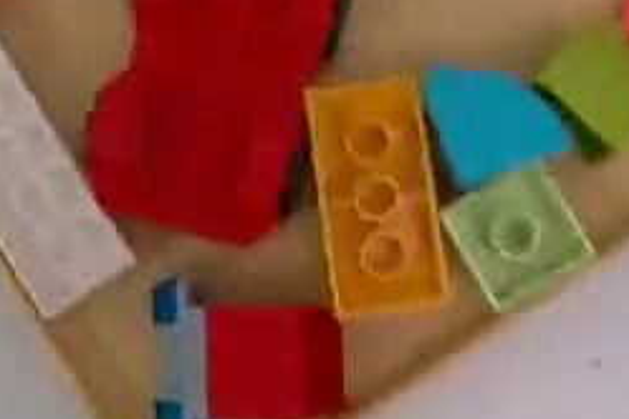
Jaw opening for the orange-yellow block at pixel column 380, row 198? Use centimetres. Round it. 3 cm.
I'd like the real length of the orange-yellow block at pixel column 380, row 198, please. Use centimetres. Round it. 7 cm.
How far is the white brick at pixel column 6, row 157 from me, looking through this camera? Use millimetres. 293 mm.
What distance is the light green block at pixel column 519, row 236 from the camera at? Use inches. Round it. 11 in.
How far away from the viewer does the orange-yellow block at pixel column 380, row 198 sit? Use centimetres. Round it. 28 cm.
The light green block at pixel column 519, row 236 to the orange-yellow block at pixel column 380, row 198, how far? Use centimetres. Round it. 4 cm.
